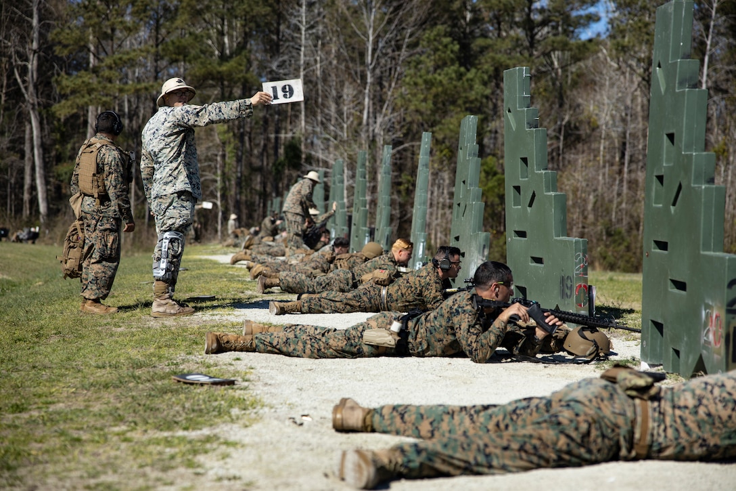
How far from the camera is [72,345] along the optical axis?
6.79 m

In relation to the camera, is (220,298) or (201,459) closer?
(201,459)

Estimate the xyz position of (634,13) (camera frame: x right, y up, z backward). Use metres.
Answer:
(10.32, 8.97, -27.97)

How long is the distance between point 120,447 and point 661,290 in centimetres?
442

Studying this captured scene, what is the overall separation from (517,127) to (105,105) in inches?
1168

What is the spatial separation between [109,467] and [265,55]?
4445 cm

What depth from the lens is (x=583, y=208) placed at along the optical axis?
31234 mm

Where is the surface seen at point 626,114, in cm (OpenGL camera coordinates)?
(1338, 675, -3741)

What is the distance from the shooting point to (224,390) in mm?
5105

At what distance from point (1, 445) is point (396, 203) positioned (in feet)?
108

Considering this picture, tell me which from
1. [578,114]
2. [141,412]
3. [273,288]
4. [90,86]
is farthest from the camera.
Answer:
[578,114]

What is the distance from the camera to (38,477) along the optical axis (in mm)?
3461

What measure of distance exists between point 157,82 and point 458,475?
3351 centimetres

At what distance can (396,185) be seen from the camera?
125 feet

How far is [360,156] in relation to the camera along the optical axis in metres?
19.2

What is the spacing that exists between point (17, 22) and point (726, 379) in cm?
4667

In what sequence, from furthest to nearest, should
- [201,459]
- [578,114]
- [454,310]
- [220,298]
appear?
[578,114] → [220,298] → [454,310] → [201,459]

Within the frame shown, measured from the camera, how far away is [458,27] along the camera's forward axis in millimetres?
36469

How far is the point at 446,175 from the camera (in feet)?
113

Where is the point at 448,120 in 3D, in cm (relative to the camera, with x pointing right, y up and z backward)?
(354, 550, -3198)

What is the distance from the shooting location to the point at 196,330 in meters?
7.62

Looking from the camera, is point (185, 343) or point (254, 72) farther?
point (254, 72)

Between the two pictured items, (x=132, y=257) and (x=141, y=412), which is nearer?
(x=141, y=412)
